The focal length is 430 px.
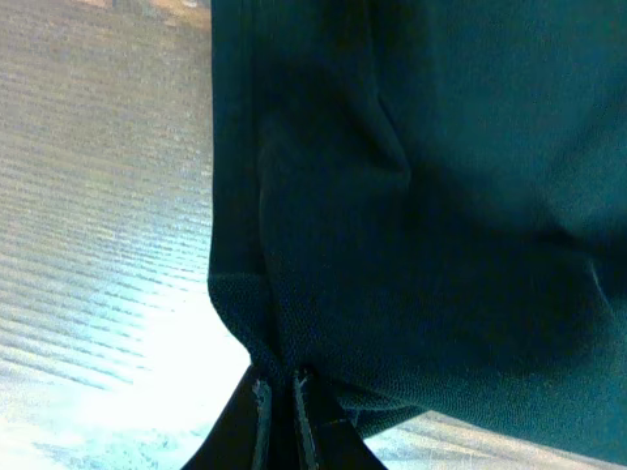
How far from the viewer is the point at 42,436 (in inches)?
8.05

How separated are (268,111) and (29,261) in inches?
5.31

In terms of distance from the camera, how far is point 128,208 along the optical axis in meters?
0.196

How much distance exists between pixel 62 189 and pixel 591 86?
25.2 centimetres

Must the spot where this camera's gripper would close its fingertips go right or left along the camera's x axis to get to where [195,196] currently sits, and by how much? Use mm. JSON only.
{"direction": "left", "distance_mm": 48}

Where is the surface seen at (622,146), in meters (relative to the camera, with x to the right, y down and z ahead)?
(0.147, -0.042, 0.211)

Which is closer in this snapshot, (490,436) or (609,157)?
(609,157)

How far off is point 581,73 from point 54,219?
256mm

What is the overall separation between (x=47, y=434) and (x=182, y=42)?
205 millimetres

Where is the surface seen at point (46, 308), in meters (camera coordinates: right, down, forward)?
(-0.130, 0.036, 0.197)

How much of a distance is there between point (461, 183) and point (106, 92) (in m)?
0.172

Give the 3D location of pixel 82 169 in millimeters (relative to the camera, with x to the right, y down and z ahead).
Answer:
(-108, -31, 191)

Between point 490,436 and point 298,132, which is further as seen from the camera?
point 490,436

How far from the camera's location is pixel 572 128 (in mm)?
208

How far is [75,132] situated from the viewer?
0.189 meters

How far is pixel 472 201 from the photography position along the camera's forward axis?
0.209 m

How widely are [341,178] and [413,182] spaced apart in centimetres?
3.7

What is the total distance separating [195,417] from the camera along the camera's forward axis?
0.697ft

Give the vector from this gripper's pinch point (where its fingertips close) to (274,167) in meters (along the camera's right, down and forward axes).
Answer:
(-0.009, -0.064, 0.093)

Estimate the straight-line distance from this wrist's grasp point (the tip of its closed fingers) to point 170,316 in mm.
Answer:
126

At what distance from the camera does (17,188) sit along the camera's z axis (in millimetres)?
188

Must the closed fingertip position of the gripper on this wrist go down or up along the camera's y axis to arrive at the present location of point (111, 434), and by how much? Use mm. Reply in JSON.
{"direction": "down", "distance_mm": 68}

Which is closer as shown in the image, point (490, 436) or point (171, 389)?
point (171, 389)

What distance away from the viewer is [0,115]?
0.603ft

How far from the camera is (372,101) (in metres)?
0.198
